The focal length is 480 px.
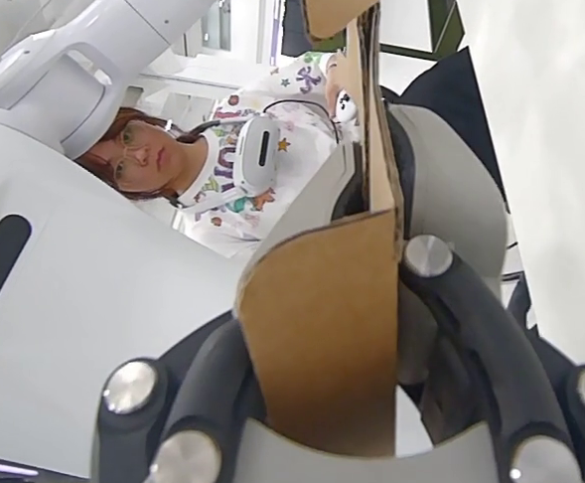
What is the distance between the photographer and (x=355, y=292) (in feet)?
0.245

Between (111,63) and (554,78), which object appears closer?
(554,78)

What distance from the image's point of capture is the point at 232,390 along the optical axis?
0.077 metres

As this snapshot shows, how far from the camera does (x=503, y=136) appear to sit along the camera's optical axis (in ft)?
1.393

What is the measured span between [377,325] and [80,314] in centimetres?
37.3

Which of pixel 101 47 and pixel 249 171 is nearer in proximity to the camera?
pixel 101 47

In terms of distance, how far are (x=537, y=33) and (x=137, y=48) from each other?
0.413m

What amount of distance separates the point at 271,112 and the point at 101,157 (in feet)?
1.049

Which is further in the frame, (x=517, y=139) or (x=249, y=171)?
(x=249, y=171)

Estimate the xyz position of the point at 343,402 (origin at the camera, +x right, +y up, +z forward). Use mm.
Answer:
(8, -27, 85)

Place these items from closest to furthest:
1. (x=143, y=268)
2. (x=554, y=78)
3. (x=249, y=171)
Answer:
(x=554, y=78), (x=143, y=268), (x=249, y=171)

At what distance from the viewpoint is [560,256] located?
1.045 feet

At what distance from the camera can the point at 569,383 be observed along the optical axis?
71mm

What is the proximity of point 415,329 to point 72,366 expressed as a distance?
14.29 inches

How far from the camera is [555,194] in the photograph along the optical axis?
0.326m

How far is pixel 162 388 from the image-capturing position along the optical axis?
8.3cm

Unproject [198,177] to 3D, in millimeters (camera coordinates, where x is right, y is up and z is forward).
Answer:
(-187, 125, 959)

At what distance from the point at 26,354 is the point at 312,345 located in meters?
0.361

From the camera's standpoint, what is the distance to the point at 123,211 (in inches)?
18.38

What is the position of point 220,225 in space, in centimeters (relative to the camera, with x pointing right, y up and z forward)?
(-14.0, 3.3, 95.8)

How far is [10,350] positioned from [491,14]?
0.520 meters

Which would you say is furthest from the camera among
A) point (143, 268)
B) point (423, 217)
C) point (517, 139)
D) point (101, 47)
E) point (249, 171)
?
point (249, 171)

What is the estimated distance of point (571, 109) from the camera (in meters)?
0.299
